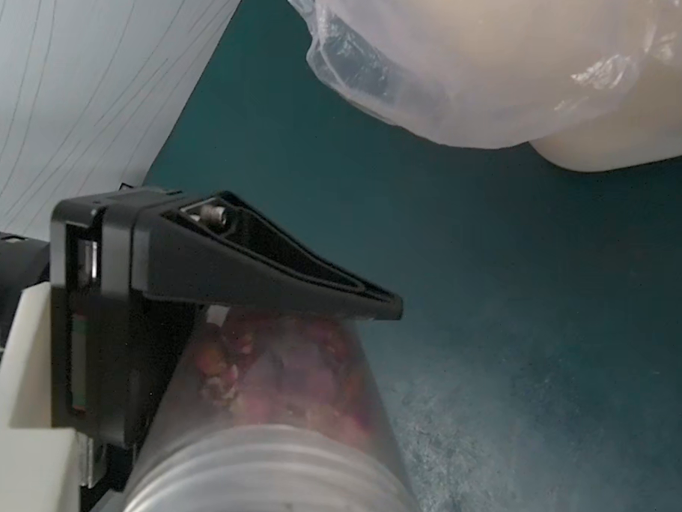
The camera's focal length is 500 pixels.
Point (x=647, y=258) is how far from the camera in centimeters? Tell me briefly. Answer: About 35.1 cm from the camera.
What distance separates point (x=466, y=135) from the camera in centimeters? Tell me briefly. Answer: Roughly 22.7 cm from the viewpoint.
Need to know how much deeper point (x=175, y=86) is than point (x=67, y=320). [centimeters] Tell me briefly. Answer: Approximately 54.8 cm.
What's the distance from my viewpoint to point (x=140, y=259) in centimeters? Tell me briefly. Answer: The depth is 13.2 cm.
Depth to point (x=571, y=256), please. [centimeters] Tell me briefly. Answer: Roughly 37.4 cm from the viewpoint.
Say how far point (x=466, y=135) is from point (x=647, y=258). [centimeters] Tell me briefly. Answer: Around 19.1 cm, point to point.
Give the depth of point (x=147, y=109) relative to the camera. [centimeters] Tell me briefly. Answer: 66.9 cm or so.
